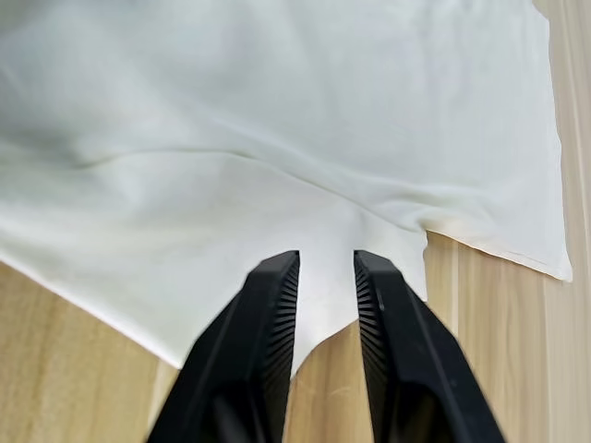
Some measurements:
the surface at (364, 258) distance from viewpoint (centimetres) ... 8.6
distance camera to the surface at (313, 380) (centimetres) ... 13.7
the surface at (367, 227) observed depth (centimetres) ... 16.7
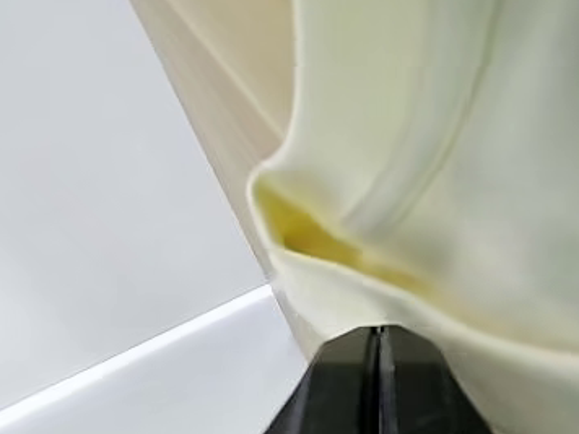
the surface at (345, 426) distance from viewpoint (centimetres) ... 6.0
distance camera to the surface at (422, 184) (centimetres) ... 9.3
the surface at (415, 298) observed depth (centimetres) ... 9.2
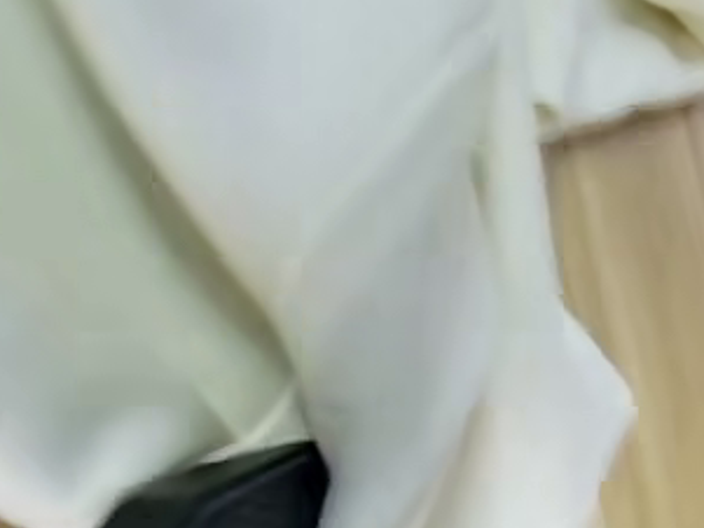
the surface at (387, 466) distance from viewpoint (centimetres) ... 9.2
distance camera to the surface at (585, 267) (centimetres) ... 15.1
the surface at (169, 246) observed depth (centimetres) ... 9.4
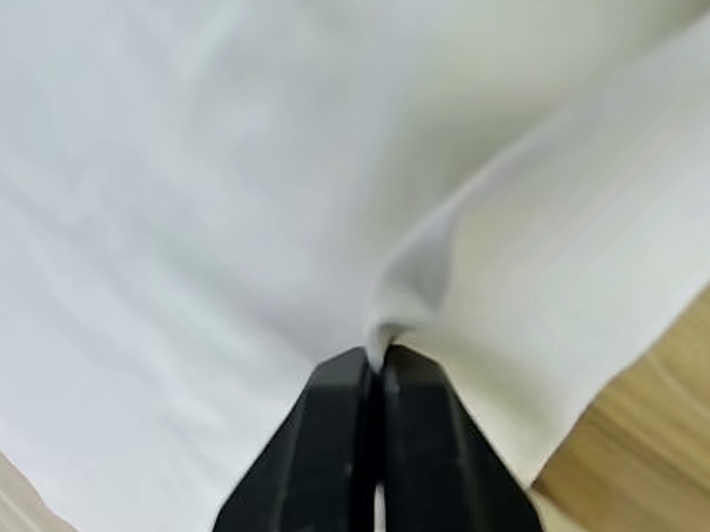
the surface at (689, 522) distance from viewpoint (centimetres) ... 11.2
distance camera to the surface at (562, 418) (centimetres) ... 11.0
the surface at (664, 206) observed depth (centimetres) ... 9.3
